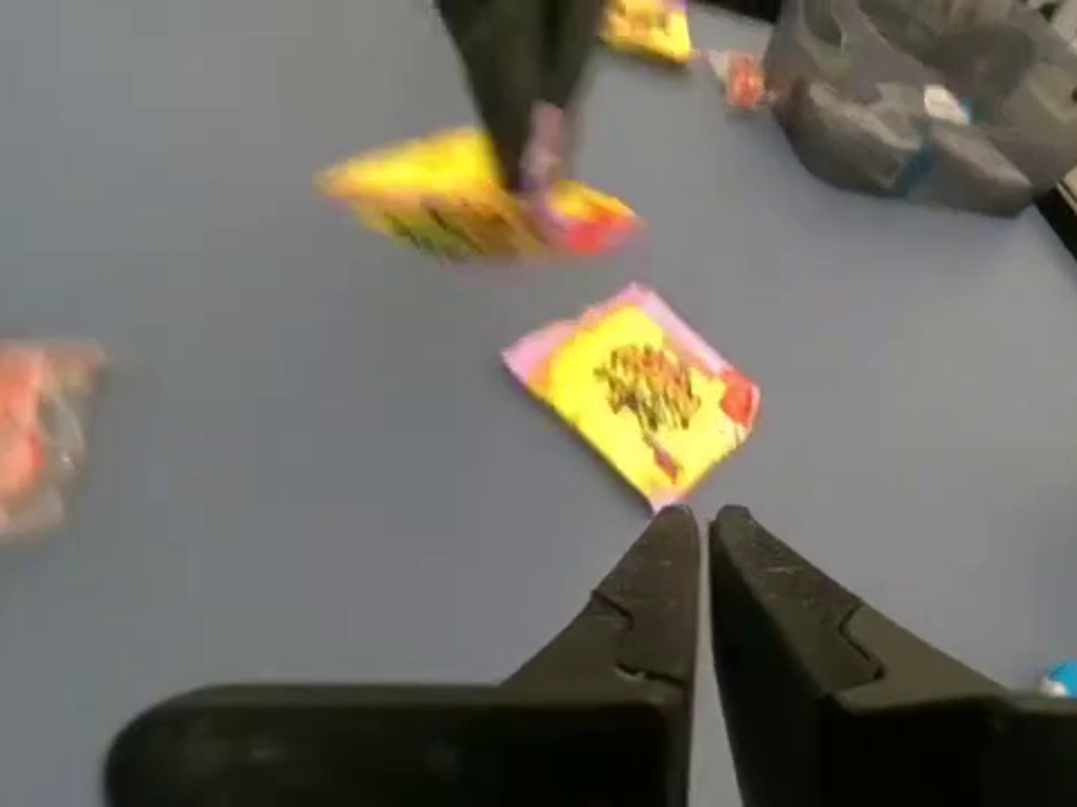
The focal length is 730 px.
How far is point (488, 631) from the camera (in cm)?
20.0
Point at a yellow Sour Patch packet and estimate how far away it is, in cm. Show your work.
Position in the image: (627, 373)
Endpoints: (570, 320), (719, 460)
Size in pixels = sqrt((719 - 570)**2 + (460 - 320)**2) = 204 px
Physical size ~ 7.7 cm
Depth = focal length * physical size / size in pixels = 730 * 7.7 / 204 = 27.6 cm
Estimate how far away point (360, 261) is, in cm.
26.4
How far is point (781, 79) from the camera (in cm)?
43.3
